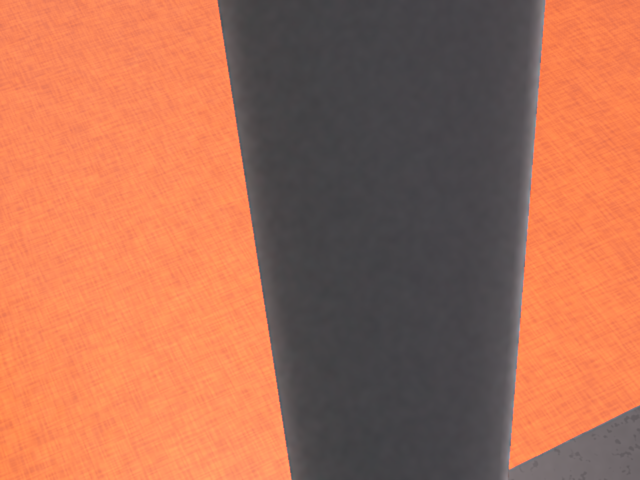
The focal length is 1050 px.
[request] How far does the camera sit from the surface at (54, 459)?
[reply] Depth: 61.1 inches.
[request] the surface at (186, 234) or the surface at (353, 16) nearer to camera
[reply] It looks like the surface at (353, 16) is nearer.
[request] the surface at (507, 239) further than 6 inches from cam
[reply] yes
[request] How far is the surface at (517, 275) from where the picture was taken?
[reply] Roughly 12.3 inches from the viewpoint.
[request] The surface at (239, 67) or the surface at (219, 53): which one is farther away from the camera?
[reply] The surface at (219, 53) is more distant.
